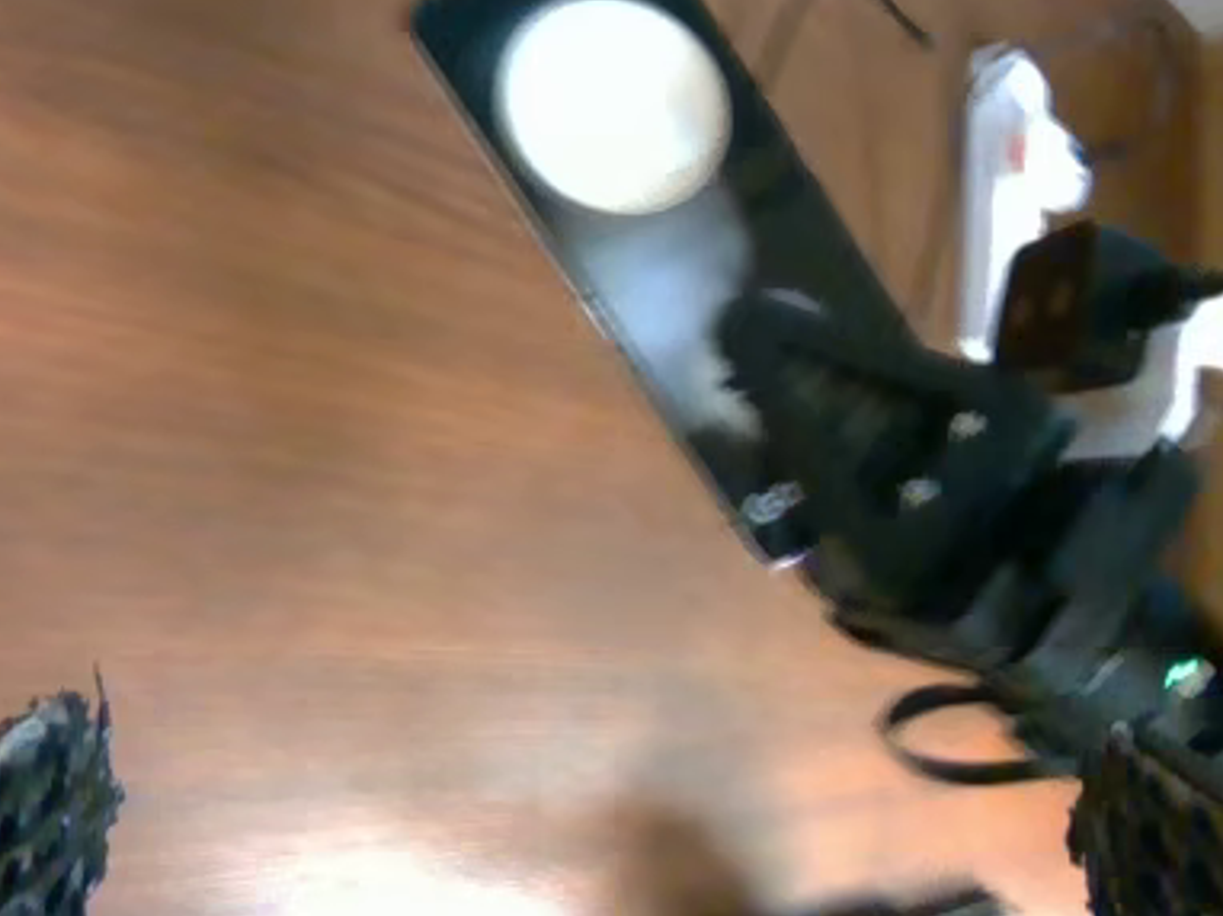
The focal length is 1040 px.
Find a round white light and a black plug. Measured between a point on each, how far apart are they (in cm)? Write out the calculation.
Round white light: pixel (609, 88), depth ≈ 25.0 cm
Black plug: pixel (1096, 289), depth ≈ 27.5 cm
Offset in the image plane ≈ 13.7 cm
Depth offset = 27.5 − 25.0 = 2.5 cm
Straight-line distance = √(offset in the image plane² + depth offset²) = √(13.7² + 2.5²) = 13.9 cm
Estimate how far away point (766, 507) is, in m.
0.260
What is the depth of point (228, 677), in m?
0.350
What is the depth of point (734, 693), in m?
0.522
